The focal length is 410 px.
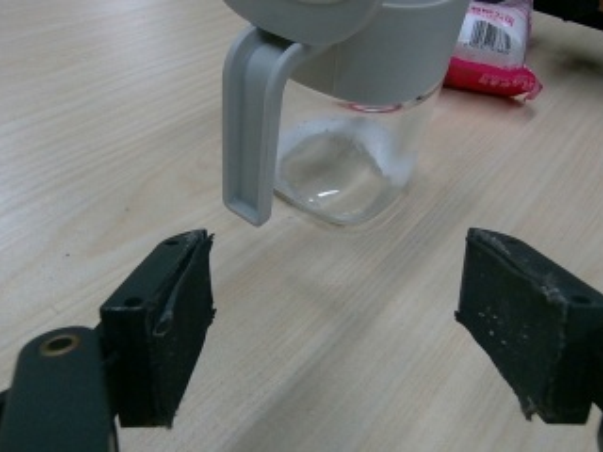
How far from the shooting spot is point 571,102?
31.8 cm

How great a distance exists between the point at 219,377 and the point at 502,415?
0.10m

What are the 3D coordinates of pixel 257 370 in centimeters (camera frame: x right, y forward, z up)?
(-1.6, 14.6, -5.1)

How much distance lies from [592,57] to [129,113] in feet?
1.40

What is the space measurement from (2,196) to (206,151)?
10.2 centimetres

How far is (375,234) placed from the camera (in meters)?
0.20

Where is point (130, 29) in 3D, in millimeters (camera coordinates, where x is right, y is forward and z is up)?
(-146, 348, 169)

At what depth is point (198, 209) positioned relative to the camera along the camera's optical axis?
201mm

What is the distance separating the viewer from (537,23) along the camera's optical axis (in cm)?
45.3

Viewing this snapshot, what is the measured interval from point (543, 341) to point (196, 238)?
2.81 inches

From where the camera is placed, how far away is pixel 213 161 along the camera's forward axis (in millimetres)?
229

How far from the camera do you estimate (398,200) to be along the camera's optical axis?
0.22m

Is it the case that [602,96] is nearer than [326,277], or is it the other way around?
[326,277]

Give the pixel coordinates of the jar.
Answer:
(349, 142)

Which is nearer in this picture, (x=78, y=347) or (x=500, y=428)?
(x=78, y=347)

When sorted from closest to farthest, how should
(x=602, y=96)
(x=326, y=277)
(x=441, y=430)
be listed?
(x=441, y=430) < (x=326, y=277) < (x=602, y=96)

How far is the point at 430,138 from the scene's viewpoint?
26.4cm

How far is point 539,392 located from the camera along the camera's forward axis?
7.2 centimetres
